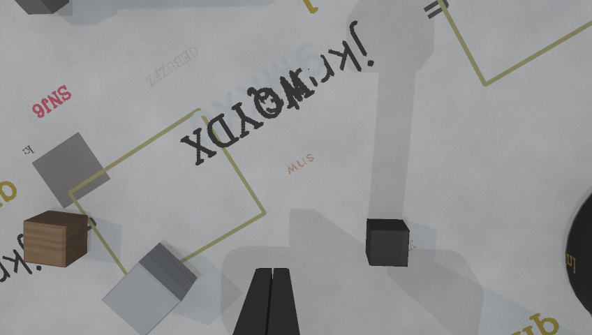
My fingers vs the block at <151, 289>: how far apart, left to right? (in m) Reply in plain English.
The horizontal offset in the image from the tool tip to the block at <151, 289> is 0.054 m to the left.
Is the cube at <55, 238> right of the gripper or left of it? Reply in plain English.
Horizontally, the cube at <55, 238> is offset from the gripper to the left.
Operator question: how far should I jog the arm left/right and up/down to center on pixel <497, 292>? (in m) Reply in plain English.
The in-plane displacement between the gripper axis and pixel <497, 292> amounts to 0.102 m to the right and 0.046 m down.
Exercise: find the lateral displacement from the fingertips to the cube at <387, 242>. (in m) Reply in plain English.
Relative to the jaws, the side-to-side position of the cube at <387, 242> is 0.046 m to the right.
